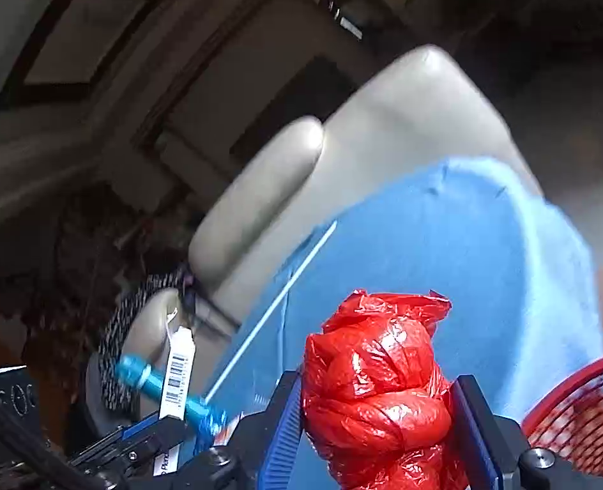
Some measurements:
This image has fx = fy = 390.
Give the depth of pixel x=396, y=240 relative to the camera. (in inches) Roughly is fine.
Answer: 24 in
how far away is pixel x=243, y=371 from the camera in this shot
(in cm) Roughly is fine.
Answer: 79 cm
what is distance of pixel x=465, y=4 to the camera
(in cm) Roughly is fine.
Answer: 334 cm
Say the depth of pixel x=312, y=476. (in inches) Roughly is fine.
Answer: 14 in
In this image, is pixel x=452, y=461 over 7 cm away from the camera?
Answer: yes
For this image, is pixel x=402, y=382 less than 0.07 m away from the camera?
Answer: no
